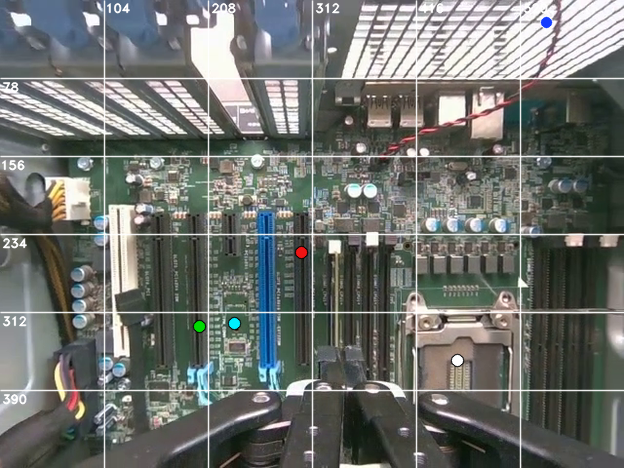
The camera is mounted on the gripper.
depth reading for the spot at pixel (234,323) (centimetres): 23.2
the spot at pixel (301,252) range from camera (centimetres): 22.4
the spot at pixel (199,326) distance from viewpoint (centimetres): 22.2
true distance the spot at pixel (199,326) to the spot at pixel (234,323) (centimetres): 2.1
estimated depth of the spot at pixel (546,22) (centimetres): 13.5
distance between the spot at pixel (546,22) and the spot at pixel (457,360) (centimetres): 18.0
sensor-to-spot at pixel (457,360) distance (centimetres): 23.3
